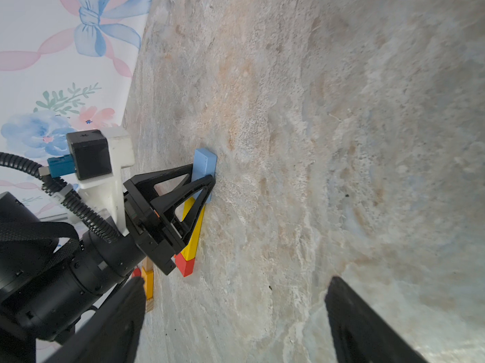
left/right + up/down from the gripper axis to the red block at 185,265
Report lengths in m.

0.08 m to the left and 0.19 m down

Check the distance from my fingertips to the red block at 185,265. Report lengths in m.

0.27 m

